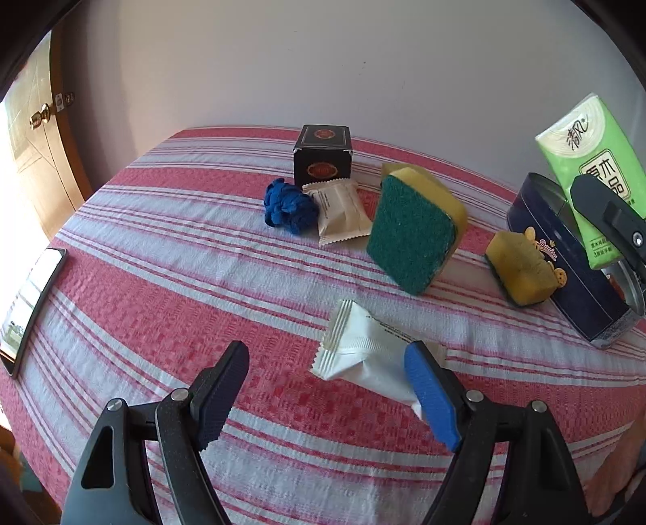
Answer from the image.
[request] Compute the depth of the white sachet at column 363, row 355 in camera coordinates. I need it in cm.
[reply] About 11.1 cm
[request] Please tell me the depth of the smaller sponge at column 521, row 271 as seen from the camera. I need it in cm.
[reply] About 15.5 cm
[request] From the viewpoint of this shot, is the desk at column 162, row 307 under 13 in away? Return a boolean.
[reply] True
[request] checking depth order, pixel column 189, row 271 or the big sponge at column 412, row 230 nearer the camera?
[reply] The big sponge at column 412, row 230
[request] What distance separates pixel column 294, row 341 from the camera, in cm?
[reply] About 14.0 cm
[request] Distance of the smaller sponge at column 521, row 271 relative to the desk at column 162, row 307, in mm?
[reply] About 273 mm
